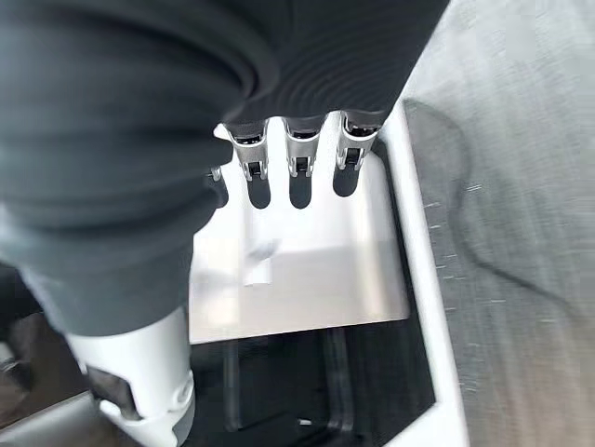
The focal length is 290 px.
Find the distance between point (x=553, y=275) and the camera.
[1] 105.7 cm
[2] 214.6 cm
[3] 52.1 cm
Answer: 3
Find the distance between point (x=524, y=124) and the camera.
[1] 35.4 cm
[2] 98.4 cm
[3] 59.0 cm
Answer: 3
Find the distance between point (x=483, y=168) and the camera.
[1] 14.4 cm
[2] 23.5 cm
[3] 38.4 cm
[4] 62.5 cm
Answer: 4
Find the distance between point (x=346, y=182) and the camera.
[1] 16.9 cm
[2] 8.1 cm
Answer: 1
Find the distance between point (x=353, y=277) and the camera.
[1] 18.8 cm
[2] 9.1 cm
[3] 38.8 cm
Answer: 3
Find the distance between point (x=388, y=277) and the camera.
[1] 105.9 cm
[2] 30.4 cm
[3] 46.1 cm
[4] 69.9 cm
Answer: 3
